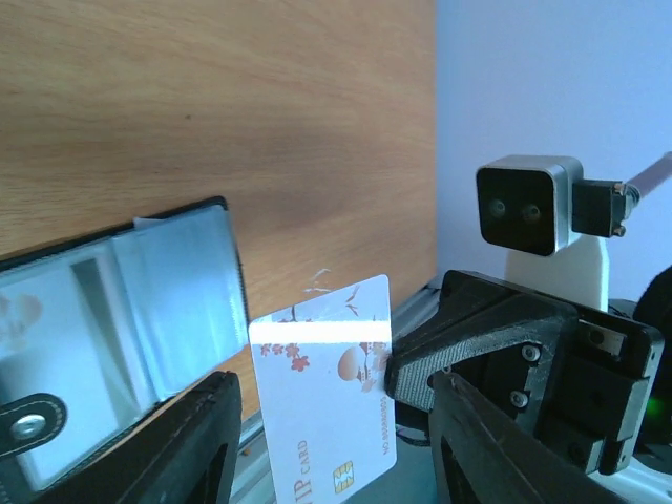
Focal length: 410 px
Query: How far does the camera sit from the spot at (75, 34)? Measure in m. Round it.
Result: 0.18 meters
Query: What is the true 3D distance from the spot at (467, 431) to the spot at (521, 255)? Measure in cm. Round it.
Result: 15 centimeters
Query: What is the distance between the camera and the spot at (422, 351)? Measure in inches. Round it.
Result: 6 inches
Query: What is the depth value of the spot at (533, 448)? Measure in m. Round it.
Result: 0.06 meters
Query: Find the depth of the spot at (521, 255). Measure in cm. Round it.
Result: 21 centimeters
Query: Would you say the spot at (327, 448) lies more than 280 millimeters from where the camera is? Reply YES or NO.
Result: NO
